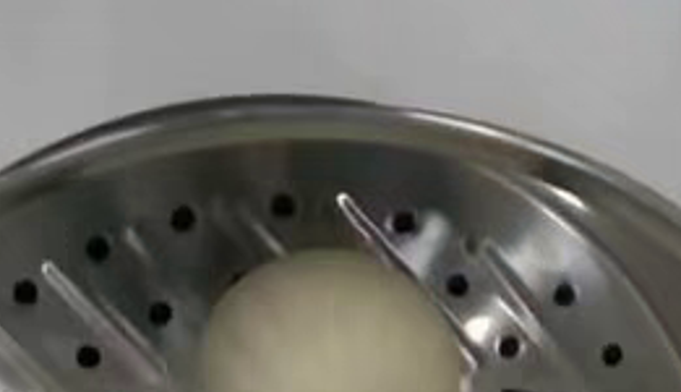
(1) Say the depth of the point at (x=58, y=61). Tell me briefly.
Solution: The camera sees the point at (x=58, y=61) at a depth of 0.366 meters.
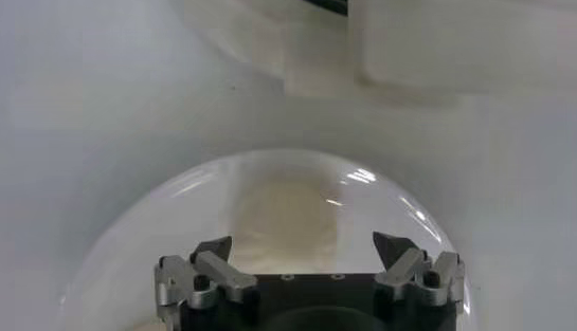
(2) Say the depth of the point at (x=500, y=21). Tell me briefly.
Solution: The camera sees the point at (x=500, y=21) at a depth of 0.307 meters.
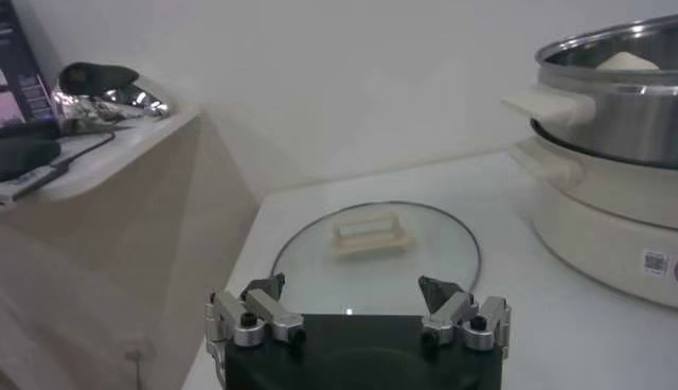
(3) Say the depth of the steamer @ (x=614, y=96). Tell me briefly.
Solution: The camera sees the steamer @ (x=614, y=96) at a depth of 0.275 meters.
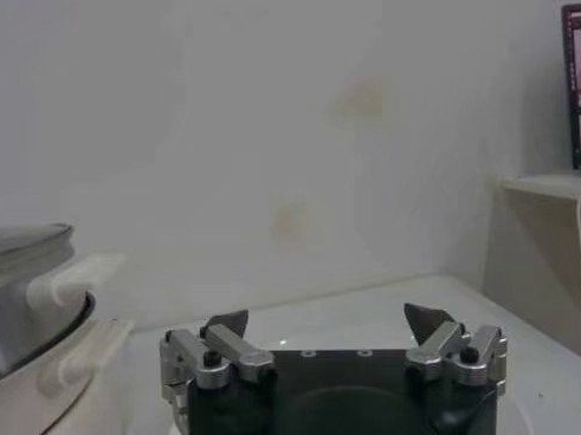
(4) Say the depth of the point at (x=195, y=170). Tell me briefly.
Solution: The camera sees the point at (x=195, y=170) at a depth of 0.628 meters.
